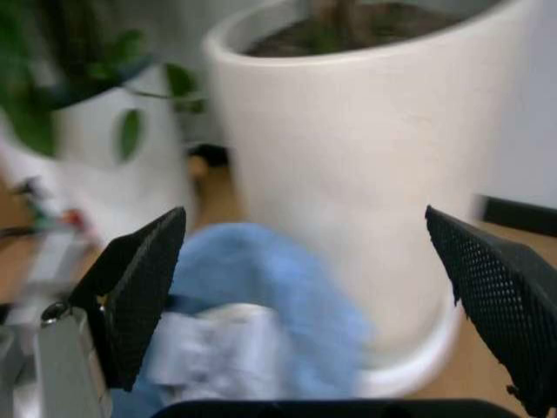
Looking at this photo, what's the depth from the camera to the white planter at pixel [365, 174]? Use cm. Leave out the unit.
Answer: 30.4
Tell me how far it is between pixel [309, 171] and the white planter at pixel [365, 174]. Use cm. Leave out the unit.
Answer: 6.3
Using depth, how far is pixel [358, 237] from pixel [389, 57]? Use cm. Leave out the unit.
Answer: 16.1
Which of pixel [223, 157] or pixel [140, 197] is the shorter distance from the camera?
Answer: pixel [140, 197]
